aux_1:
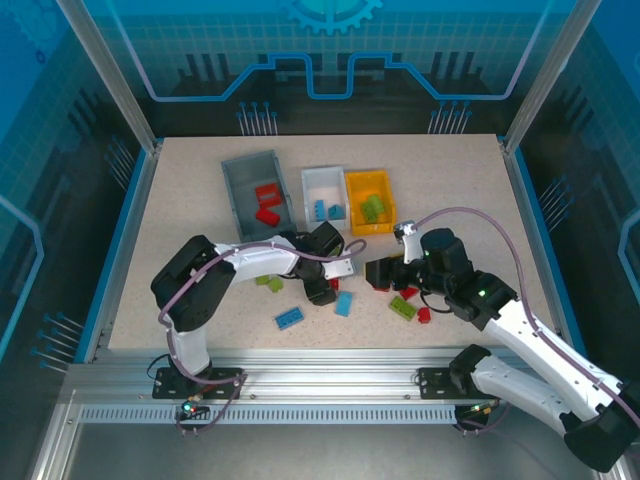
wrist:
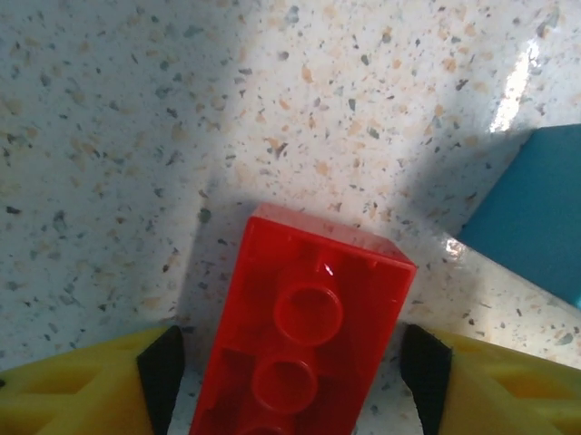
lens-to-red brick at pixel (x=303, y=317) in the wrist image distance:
66 millimeters
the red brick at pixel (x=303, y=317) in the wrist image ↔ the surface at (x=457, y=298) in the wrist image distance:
46 millimeters
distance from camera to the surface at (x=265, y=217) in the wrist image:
69 millimeters
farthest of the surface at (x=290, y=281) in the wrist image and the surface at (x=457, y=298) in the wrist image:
the surface at (x=457, y=298) in the wrist image
